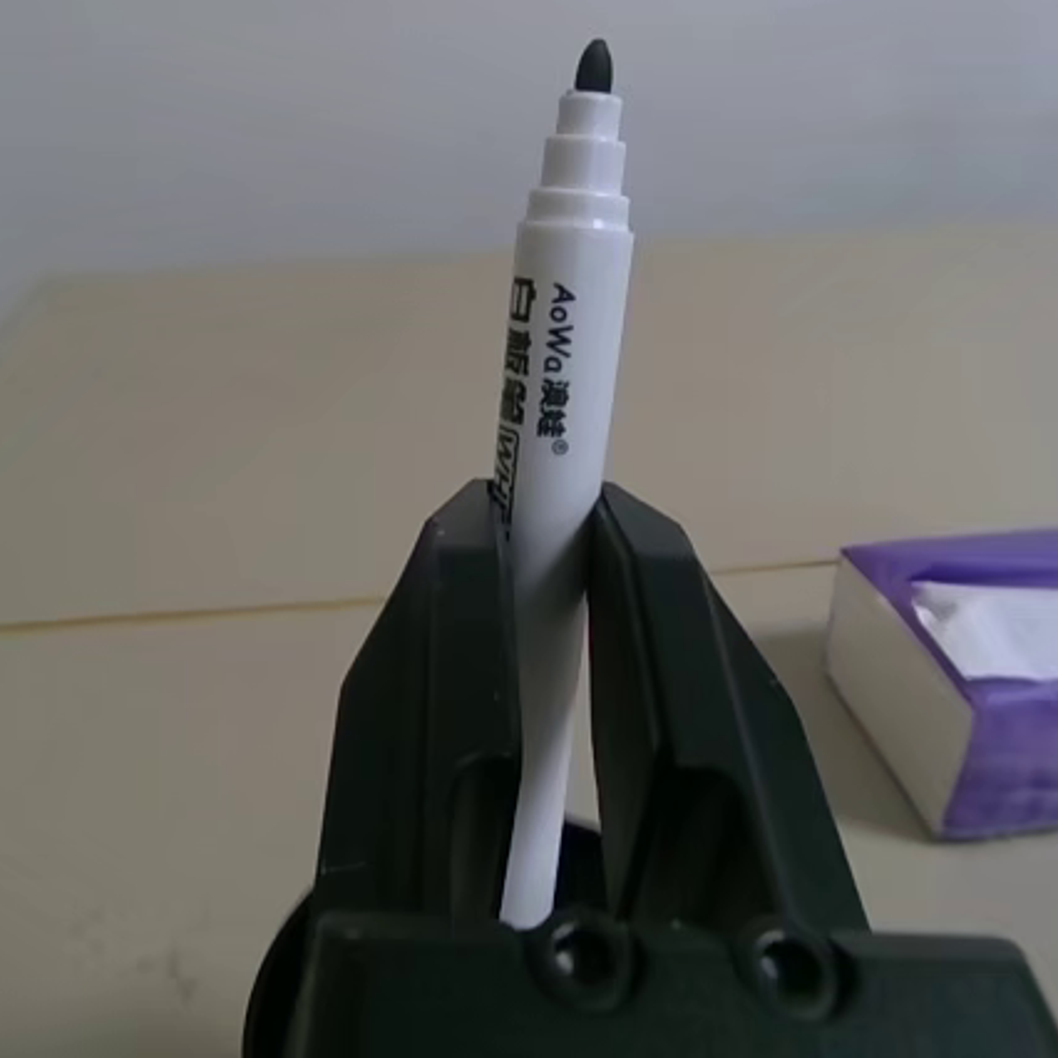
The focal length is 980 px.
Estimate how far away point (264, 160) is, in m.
0.978
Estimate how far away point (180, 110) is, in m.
0.952
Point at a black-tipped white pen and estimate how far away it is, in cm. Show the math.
Location: (557, 465)
Endpoints: (495, 476), (598, 487)
Size in the image = √((598 − 495)² + (487 − 476)²) = 104 px
Actual size ≈ 1.3 cm
Distance from the camera = focal length × actual size / size in the image = 980 × 1.3 / 104 = 12.2 cm
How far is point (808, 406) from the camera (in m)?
0.633
